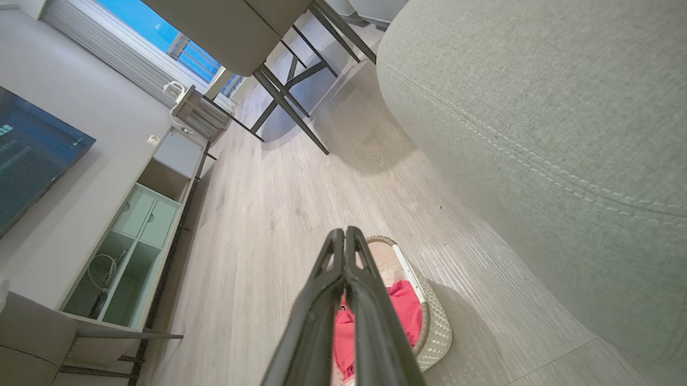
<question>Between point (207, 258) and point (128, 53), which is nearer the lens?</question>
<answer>point (207, 258)</answer>
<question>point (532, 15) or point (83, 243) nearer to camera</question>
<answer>point (532, 15)</answer>
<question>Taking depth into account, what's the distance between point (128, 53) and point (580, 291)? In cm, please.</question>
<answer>401</answer>
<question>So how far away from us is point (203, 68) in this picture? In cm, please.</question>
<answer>327</answer>
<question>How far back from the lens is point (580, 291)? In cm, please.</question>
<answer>21</answer>
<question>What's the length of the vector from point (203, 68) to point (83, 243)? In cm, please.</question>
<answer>248</answer>
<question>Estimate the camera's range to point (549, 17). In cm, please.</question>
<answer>21</answer>
